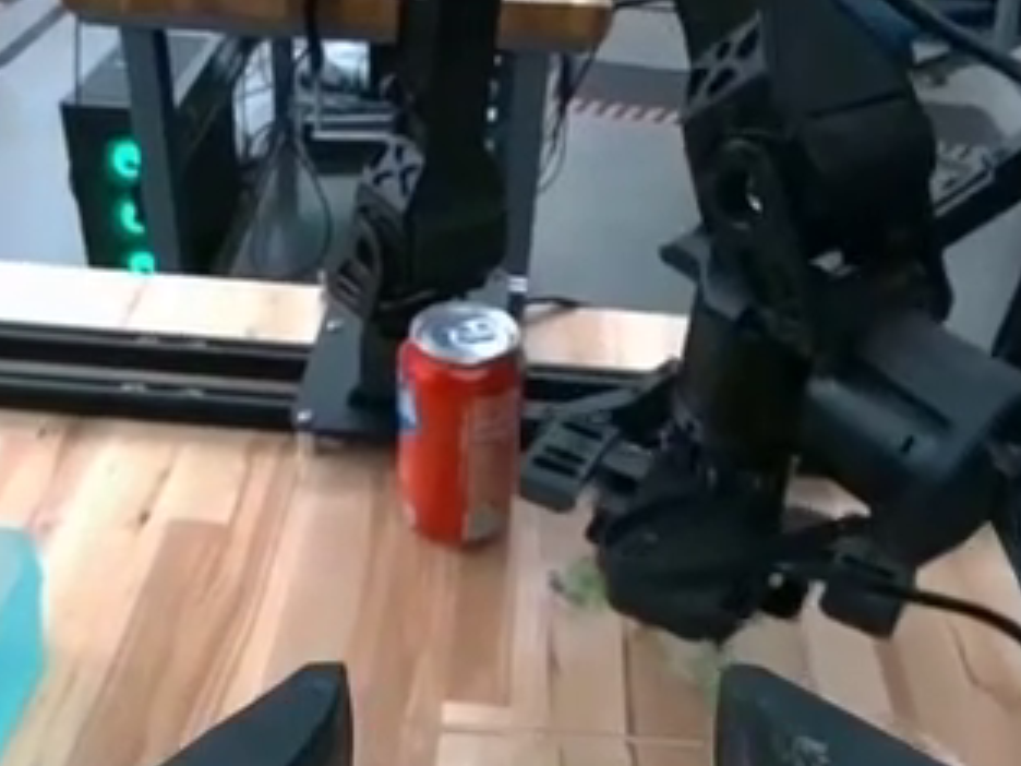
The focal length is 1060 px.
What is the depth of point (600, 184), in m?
3.096
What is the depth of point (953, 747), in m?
0.506
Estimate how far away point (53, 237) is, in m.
2.716
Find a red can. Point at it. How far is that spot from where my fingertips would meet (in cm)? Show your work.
Where the fingertips would meet: at (546, 721), depth ≈ 11.0 cm
Red can: at (459, 351), depth ≈ 52.4 cm
Ahead = object depth - fingertip depth = 52.4 - 11.0 = 41.4 cm
Right of the fingertips ≈ -0.4 cm
Down from the fingertips ≈ -11.0 cm
Total distance = sqrt(ahead^2 + right^2 + down^2) = sqrt(41.4^2 + (-0.4)^2 + (-11.0)^2) = 42.8 cm
